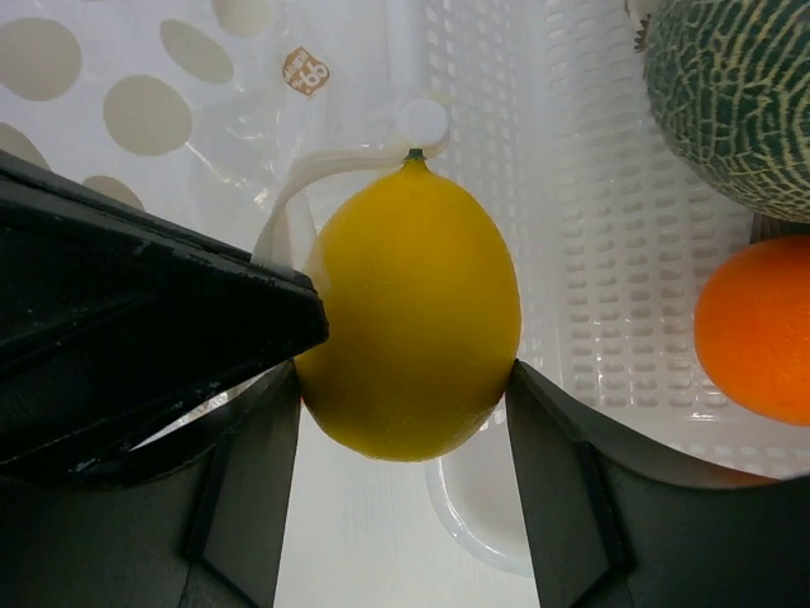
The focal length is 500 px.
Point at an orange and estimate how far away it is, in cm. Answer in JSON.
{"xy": [752, 316], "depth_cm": 18.6}
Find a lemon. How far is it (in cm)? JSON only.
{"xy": [411, 271], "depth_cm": 12.0}
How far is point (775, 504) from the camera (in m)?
0.044
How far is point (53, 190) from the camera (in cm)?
8.3
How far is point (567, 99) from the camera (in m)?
0.279
